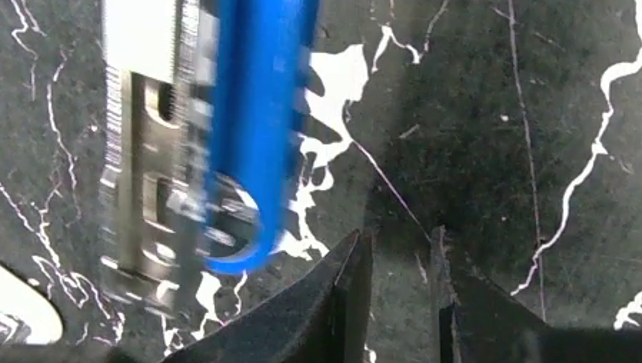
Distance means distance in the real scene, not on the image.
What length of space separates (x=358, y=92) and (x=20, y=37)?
0.087 m

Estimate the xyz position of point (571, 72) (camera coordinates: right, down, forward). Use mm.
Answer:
(50, -22, 116)

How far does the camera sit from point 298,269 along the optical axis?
17.2cm

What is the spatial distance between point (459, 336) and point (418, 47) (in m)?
0.066

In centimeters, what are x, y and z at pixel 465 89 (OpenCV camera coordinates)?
(3.0, -1.9, 12.7)

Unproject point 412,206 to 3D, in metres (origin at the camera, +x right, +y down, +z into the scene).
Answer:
(0.022, 0.006, 0.147)

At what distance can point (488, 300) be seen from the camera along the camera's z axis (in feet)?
0.309

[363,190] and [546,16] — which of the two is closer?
[546,16]

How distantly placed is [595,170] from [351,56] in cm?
5.8

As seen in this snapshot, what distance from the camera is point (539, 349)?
0.039 meters

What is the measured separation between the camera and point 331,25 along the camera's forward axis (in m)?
0.132

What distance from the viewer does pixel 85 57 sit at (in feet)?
0.530

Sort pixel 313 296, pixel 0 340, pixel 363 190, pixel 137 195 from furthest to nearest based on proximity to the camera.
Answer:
pixel 0 340, pixel 363 190, pixel 137 195, pixel 313 296

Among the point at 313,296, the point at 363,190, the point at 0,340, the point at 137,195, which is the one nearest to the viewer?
the point at 313,296

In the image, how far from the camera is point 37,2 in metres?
0.158

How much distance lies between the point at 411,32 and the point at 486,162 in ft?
0.109

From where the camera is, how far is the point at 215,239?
14.6 cm

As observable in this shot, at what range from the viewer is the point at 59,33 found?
0.160 metres

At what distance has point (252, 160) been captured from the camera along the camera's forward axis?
0.137 meters

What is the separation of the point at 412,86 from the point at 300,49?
0.081ft

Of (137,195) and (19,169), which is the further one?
(19,169)

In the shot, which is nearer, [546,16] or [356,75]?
[546,16]

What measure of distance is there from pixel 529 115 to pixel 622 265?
0.043 meters
